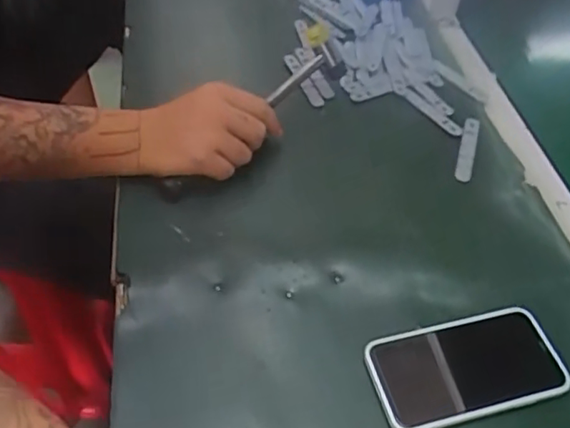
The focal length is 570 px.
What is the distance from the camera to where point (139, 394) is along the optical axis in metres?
0.40

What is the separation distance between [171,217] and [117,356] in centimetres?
14.6

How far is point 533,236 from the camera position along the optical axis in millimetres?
526

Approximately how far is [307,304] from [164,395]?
0.13 m

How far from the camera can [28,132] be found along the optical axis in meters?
0.49

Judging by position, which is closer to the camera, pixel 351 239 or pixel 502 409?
pixel 502 409

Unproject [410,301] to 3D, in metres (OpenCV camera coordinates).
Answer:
(0.103, 0.072, 0.470)

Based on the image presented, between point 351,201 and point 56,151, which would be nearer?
point 56,151

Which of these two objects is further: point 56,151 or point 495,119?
point 495,119

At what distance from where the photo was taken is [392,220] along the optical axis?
0.54m

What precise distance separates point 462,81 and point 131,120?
0.38 meters

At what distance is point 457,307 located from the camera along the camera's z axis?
0.47 meters

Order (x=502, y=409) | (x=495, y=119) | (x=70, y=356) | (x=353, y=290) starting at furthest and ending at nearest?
(x=70, y=356) → (x=495, y=119) → (x=353, y=290) → (x=502, y=409)

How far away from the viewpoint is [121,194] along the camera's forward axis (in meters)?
0.53

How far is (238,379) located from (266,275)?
3.77 inches

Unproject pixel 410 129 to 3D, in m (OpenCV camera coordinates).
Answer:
(0.134, -0.090, 0.613)

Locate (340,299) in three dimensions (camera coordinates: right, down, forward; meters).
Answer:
(0.046, 0.071, 0.475)

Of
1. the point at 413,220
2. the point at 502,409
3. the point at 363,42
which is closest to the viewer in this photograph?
the point at 502,409

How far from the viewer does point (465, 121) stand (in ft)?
2.03

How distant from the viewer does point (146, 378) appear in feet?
1.34

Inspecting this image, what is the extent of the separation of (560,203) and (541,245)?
2.82 inches

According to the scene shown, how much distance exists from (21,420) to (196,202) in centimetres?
26.3

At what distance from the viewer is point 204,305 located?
1.526 ft
